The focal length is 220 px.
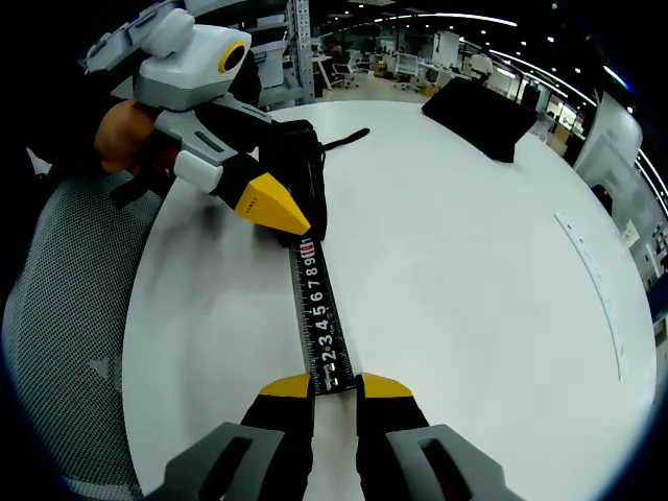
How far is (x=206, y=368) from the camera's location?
0.128 m

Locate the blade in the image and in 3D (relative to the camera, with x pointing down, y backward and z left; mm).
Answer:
(318, 307), at (25, -126, 10)

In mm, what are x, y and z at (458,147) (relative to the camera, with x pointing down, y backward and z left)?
(-195, -292, -205)

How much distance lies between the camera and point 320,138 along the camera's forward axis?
311 millimetres

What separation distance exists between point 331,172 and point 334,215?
0.075 m

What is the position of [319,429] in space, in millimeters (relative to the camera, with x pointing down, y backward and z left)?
(102, -108, 10)

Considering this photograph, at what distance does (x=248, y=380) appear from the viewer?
125 millimetres

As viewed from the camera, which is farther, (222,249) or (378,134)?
(378,134)

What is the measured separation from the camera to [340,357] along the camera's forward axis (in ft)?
0.365

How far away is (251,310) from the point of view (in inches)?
6.07

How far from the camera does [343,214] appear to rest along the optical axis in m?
0.207

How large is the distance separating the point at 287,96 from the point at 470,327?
115.5 centimetres

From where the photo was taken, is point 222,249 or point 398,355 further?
point 222,249

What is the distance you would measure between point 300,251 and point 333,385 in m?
0.097

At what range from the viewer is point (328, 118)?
1.199 feet

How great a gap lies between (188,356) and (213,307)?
46 mm

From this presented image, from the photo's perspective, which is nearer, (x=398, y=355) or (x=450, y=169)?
(x=398, y=355)

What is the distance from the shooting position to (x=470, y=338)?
0.135 meters
